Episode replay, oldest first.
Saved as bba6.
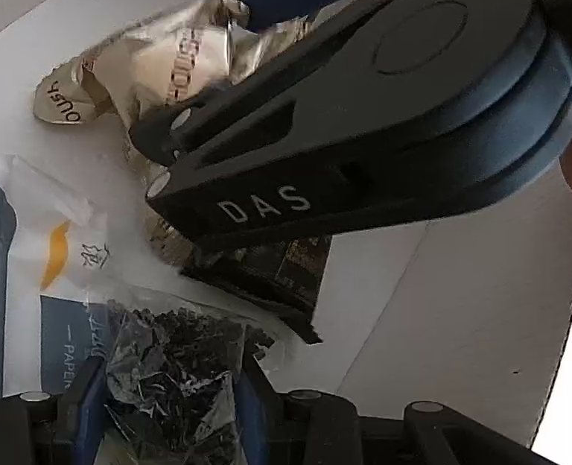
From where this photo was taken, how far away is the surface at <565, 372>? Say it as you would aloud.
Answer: twenty-eight centimetres
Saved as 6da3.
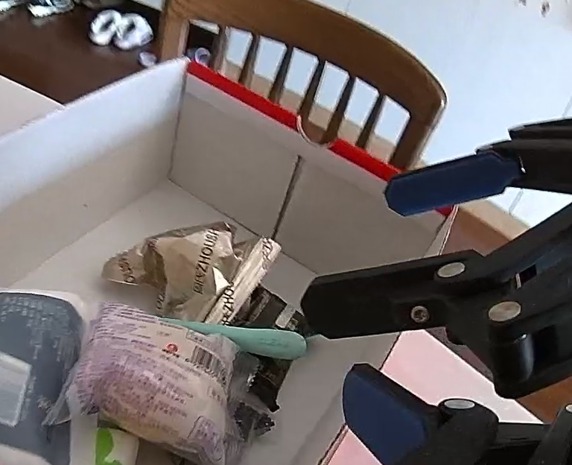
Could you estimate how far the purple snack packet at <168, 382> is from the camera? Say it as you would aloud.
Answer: twenty-three centimetres
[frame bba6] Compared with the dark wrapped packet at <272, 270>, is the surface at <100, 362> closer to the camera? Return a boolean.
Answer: true
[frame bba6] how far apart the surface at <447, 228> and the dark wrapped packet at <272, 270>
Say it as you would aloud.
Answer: nine centimetres
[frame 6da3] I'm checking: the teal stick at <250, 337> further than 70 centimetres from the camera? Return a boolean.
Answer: false
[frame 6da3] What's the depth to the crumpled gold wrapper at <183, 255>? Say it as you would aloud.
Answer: thirty-two centimetres
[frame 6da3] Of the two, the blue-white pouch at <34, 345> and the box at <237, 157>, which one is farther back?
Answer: the box
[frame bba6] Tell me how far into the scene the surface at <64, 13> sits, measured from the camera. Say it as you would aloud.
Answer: twenty-two centimetres
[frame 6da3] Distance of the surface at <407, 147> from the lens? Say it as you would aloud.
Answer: seventy-seven centimetres
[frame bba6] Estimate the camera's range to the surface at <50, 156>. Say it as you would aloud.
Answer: twenty centimetres
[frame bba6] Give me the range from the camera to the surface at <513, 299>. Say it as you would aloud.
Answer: sixteen centimetres
